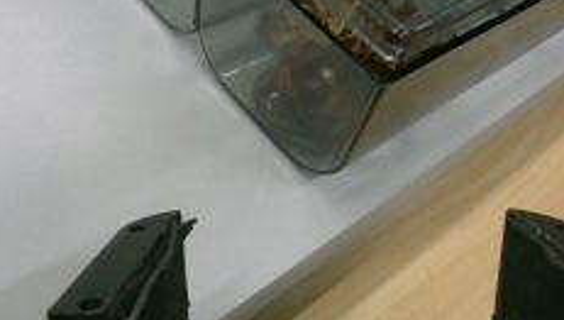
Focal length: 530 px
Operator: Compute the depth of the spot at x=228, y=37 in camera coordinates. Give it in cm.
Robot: It's 14.7 cm away.
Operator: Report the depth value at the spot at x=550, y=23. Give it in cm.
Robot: I'd say 17.0 cm.
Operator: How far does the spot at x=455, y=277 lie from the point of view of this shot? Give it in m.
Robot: 0.162 m from the camera.
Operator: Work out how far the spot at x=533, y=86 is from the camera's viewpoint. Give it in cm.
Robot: I'd estimate 19.4 cm.
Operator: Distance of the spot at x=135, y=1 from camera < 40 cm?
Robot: Yes.
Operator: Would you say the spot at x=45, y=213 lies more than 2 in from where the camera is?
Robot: Yes.
